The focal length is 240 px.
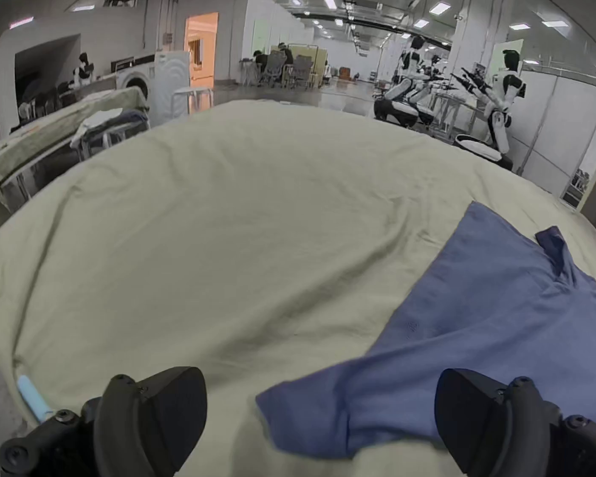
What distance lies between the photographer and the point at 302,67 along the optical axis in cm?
552.1

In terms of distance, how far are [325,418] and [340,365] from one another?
37 millimetres

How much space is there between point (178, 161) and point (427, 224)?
419 mm

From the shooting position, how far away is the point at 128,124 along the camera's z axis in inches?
32.42

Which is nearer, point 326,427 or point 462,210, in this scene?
point 326,427

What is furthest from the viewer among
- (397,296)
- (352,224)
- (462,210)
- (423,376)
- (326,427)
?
(462,210)

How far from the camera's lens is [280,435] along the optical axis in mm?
106

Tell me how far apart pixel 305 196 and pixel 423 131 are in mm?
4300

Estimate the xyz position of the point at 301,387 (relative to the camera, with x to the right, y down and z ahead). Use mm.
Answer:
(1, 89, 127)

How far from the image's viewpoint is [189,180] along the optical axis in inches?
13.10

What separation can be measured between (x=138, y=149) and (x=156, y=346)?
1.627 ft

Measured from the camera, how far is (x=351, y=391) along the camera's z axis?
0.428ft

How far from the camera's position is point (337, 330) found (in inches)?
6.55

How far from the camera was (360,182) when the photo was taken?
374 mm

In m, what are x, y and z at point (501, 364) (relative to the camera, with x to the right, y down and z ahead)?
(0.169, 0.103, 0.133)

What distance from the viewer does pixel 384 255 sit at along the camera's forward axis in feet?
0.773

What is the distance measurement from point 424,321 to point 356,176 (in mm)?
279

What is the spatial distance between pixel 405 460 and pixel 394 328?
0.099 metres

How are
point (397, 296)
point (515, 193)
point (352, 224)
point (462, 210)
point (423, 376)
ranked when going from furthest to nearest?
point (515, 193), point (462, 210), point (352, 224), point (397, 296), point (423, 376)

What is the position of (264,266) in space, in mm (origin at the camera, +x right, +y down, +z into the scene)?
(-30, 25, 210)

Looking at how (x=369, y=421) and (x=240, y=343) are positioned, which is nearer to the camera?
(x=369, y=421)

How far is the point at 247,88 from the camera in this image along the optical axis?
18.376ft

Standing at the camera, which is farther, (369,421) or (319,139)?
(319,139)
